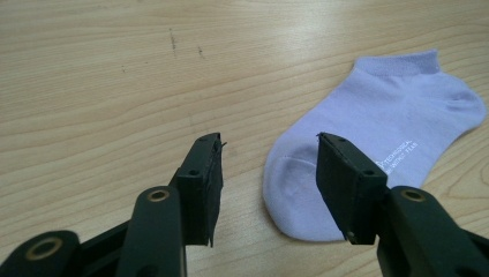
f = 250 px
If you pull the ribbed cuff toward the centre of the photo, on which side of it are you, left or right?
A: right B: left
B
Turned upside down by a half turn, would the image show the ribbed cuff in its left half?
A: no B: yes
B
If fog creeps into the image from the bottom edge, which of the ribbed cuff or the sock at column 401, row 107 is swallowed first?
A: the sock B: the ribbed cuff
A
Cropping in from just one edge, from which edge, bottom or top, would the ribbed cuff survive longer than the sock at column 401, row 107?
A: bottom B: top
A
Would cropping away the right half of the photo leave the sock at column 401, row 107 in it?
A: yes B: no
B
